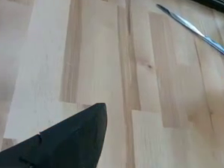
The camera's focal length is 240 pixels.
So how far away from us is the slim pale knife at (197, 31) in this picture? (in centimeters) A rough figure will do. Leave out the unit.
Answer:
44
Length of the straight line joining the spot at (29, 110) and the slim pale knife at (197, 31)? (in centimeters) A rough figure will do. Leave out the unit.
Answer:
32
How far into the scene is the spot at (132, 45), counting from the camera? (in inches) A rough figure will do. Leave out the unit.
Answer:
14
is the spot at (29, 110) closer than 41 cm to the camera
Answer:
Yes.
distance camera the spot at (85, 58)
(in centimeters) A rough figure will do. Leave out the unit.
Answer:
32
